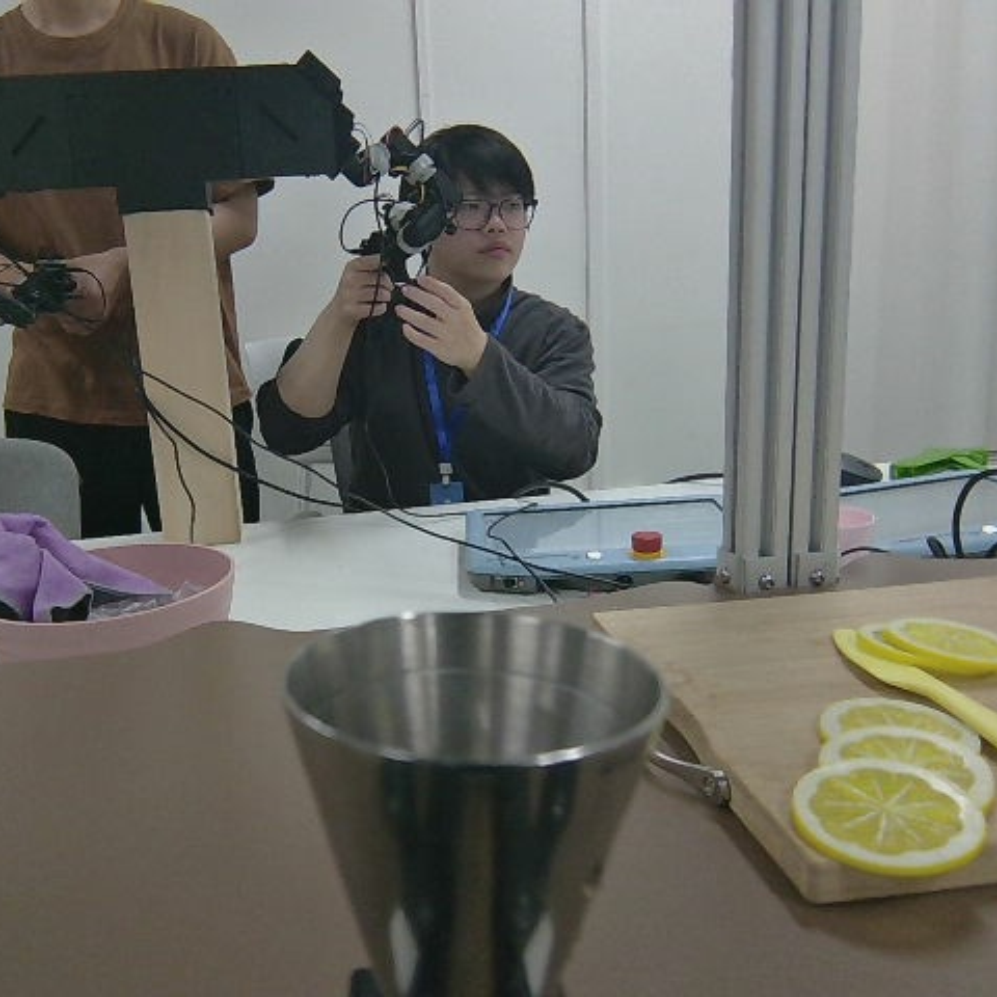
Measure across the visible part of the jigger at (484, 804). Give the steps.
Actual span ≈ 4.4 cm
Edge pixels: (318, 804), (626, 804)
Span in the image = 626 - 318 = 308 px
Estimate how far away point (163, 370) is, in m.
1.132
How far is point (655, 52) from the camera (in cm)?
238.2
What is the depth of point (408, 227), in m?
1.150
